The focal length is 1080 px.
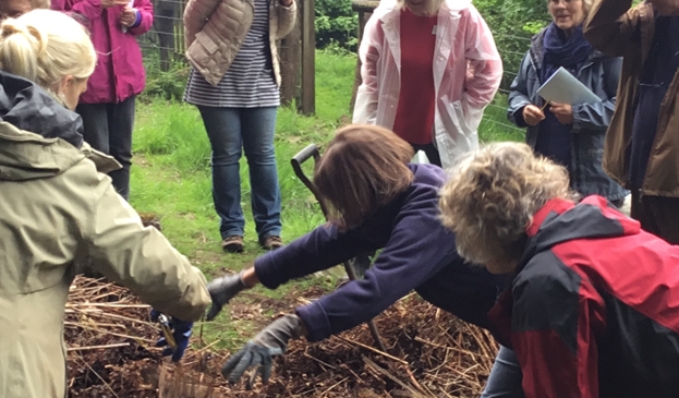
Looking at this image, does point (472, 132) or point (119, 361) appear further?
point (472, 132)

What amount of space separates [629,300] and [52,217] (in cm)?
119

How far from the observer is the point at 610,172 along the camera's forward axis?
15.1 ft

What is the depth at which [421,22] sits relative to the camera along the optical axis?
527 centimetres

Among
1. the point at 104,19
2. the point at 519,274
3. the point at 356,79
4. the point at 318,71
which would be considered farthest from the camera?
the point at 318,71

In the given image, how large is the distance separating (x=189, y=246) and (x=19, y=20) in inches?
139

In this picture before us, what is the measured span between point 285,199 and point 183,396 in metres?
3.70

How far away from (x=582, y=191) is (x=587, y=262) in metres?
3.04

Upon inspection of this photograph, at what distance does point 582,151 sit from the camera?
5080 mm

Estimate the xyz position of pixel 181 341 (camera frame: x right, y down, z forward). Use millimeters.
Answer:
(-492, 444, 3373)

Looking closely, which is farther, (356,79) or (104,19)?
(356,79)

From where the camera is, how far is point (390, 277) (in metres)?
3.11

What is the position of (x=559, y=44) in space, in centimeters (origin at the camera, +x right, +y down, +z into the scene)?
(105, -74, 513)

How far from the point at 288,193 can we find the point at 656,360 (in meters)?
4.92

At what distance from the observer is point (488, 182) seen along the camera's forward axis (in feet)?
7.69

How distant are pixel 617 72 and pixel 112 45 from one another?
2.43 m

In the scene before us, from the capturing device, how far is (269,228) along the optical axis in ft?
19.7

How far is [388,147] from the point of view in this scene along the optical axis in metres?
3.22

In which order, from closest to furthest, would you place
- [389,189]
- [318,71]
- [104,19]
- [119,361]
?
[389,189] < [119,361] < [104,19] < [318,71]

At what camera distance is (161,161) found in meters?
7.90

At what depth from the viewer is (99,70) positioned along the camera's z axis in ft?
17.1

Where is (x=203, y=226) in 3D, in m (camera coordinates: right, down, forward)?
(-0.81, 0.16, 6.41)
